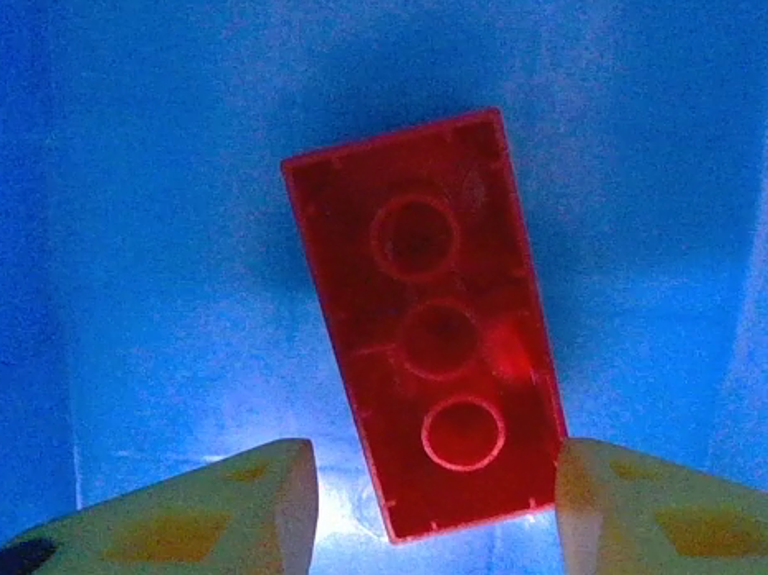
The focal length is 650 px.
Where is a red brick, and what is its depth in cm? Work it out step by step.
Location: (426, 324)
Edges: (389, 134), (480, 523)
Span in pixels = √((480 − 389)² + (523 − 134)²) = 400 px
Physical span ≈ 6.4 cm
Depth = focal length × physical span ÷ span in pixels = 650 × 6.4 ÷ 400 = 10.4 cm
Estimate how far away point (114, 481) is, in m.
0.125
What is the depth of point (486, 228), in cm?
9.6
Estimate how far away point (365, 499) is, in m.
0.127
